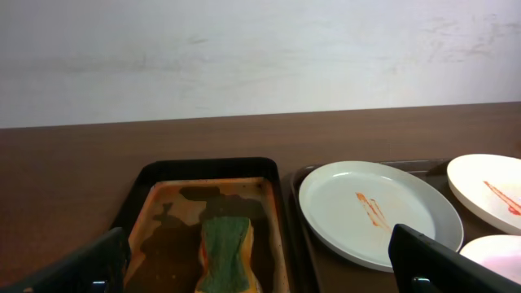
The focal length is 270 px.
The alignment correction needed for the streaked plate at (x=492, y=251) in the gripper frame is 246 millimeters right and 148 millimeters down.
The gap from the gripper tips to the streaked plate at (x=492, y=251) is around 315 millimeters.
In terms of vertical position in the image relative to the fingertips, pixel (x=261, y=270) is further down.
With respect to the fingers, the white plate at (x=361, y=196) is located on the right.
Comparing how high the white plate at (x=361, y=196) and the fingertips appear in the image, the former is higher.
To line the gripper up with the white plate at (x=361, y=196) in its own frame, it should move 140 millimeters right and 153 millimeters down.
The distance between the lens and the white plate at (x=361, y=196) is 371 millimeters.
